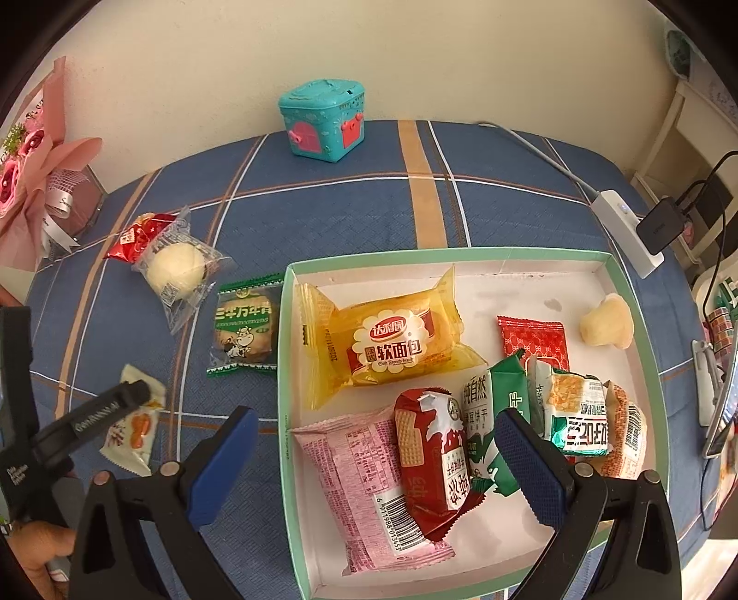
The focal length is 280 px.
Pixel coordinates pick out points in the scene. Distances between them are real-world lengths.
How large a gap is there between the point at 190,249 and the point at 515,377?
0.262 meters

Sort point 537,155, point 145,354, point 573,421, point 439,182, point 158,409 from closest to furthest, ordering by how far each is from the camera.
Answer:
point 573,421 < point 158,409 < point 145,354 < point 439,182 < point 537,155

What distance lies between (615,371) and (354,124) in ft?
1.193

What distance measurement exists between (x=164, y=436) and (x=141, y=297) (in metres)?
0.148

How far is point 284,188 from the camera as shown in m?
0.266

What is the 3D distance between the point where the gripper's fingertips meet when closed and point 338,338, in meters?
0.040

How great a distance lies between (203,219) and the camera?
25.4 centimetres

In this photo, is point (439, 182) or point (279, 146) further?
point (279, 146)

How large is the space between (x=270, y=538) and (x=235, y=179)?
0.362 metres

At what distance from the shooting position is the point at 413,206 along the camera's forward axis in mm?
245

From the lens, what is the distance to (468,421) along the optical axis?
0.525 feet

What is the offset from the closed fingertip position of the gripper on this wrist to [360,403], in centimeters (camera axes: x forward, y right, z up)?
(4.6, -1.0, -1.3)

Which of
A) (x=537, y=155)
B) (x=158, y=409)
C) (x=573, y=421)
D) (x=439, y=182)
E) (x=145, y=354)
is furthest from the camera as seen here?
(x=537, y=155)

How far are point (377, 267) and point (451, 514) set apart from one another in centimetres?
16.4

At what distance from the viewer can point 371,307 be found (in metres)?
0.154

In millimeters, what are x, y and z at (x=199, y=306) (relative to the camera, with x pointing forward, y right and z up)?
(214, -151, 16)

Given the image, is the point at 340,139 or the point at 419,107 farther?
the point at 419,107

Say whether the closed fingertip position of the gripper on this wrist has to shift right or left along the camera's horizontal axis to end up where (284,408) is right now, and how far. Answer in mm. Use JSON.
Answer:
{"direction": "left", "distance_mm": 53}

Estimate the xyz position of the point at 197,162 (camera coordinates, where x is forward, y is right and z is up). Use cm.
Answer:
(31.6, -26.6, 24.6)

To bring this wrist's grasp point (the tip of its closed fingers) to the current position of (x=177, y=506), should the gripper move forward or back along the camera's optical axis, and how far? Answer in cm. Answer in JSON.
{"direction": "back", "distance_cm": 8.2}

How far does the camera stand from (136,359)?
0.642ft

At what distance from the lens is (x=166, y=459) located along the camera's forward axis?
0.161 m

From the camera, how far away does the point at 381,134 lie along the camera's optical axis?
31.1cm

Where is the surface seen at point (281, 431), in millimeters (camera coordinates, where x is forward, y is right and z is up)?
(149, -53, -61)

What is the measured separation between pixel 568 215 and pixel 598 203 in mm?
63

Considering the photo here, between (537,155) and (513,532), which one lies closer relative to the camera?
(513,532)

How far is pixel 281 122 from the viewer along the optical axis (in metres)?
0.320
